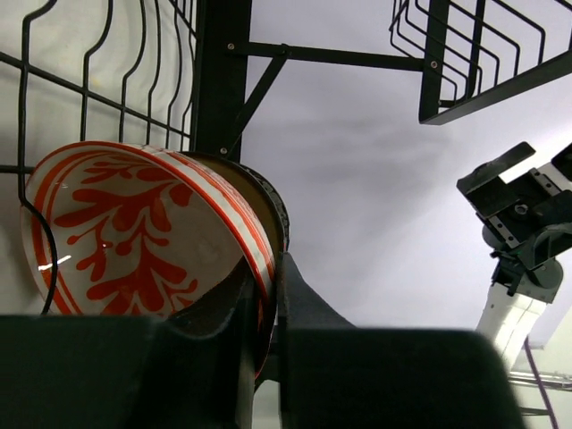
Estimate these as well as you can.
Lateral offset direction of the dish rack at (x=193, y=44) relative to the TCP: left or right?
Left.

